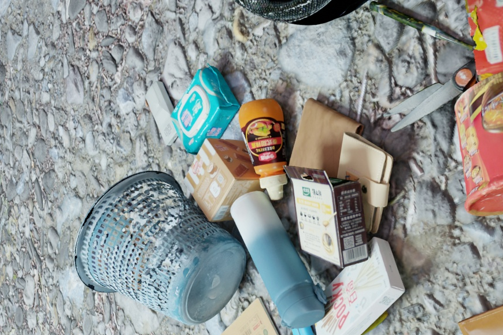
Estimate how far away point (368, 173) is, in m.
0.671
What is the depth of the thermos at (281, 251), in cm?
75.9
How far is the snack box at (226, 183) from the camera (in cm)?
84.1
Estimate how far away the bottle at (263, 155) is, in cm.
79.2
